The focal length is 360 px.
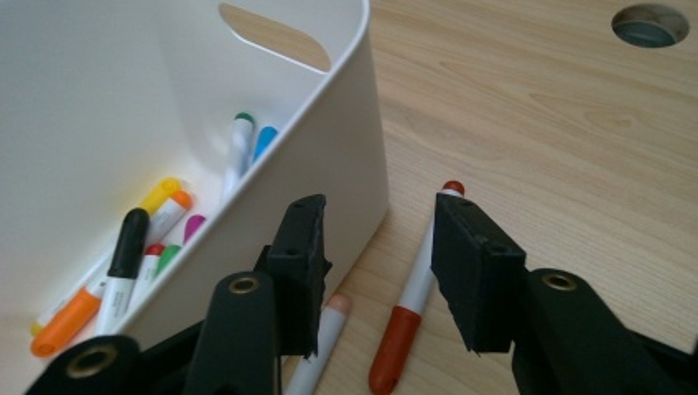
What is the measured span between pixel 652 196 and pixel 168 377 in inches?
10.60

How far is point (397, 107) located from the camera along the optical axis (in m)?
0.281

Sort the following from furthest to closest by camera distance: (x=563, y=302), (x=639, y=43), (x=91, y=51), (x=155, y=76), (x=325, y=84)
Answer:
(x=639, y=43) > (x=155, y=76) > (x=91, y=51) > (x=325, y=84) > (x=563, y=302)

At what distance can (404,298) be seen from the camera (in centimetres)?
20.7

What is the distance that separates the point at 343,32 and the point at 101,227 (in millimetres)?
223

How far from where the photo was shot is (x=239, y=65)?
0.762ft

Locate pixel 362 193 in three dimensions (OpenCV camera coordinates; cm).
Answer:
(0.7, -0.2, 17.7)

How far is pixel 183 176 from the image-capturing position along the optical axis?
0.282 meters

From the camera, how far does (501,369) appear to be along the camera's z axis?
19.1cm

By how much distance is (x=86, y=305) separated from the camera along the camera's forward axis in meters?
0.232

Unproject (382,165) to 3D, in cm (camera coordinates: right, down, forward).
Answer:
(1.8, -1.6, 18.5)

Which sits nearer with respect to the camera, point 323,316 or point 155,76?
point 323,316

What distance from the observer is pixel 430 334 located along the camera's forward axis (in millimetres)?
205

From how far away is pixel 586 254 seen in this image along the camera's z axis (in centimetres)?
20.9

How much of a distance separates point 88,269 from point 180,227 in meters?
0.070

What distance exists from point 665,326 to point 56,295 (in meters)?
0.374

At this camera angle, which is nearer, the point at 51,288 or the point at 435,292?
the point at 435,292

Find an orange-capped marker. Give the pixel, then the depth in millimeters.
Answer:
[412,315], 197 millimeters
